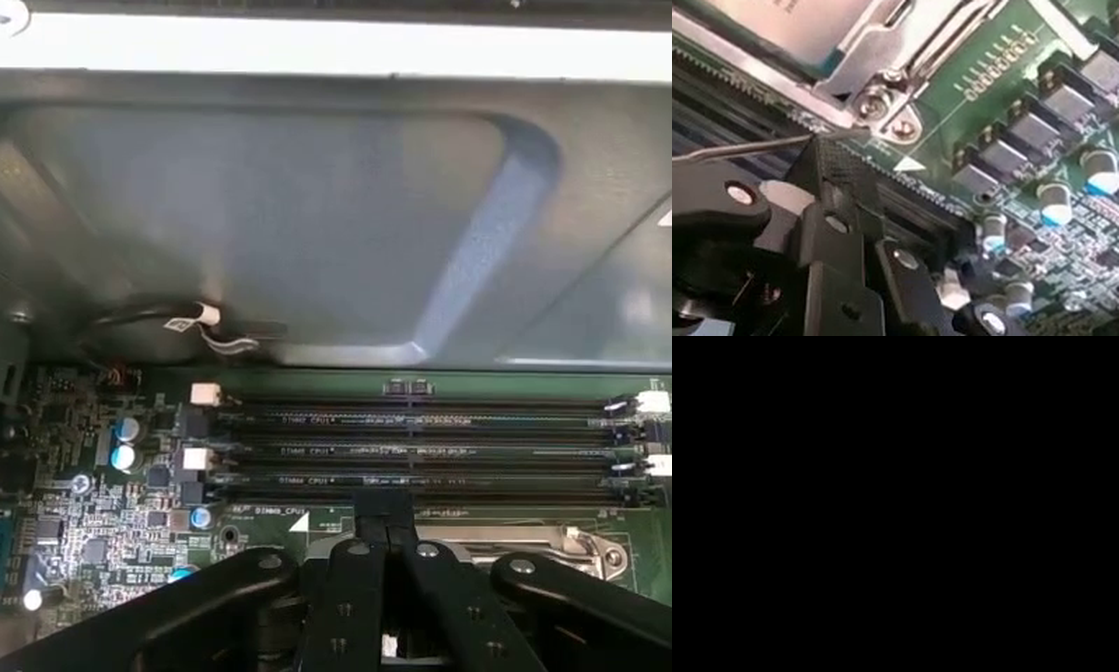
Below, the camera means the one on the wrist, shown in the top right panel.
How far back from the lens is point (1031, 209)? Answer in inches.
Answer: 7.2
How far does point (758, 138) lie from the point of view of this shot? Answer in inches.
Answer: 6.8
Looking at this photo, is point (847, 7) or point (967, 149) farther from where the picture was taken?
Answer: point (967, 149)
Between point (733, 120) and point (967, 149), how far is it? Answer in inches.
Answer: 2.4
